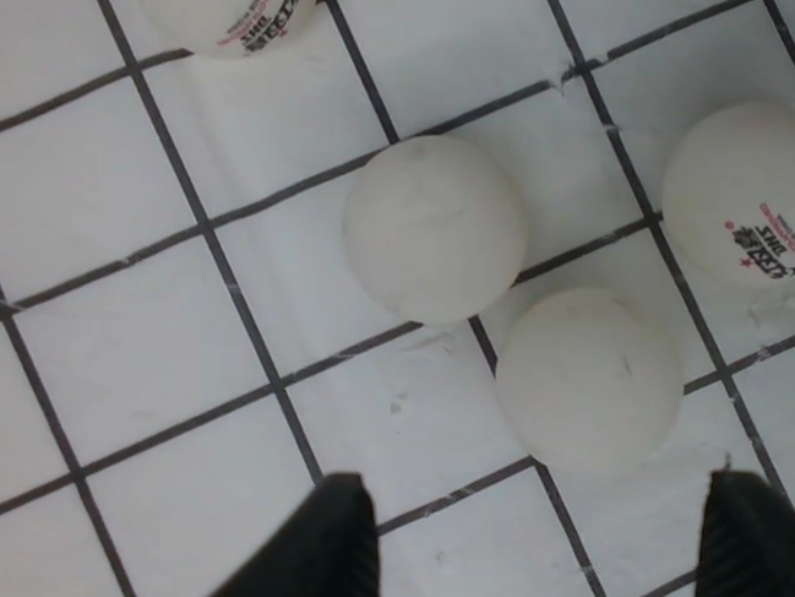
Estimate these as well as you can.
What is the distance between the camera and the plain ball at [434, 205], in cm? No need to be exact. I'd estimate 22 centimeters.
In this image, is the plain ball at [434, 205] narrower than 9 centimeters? Yes.
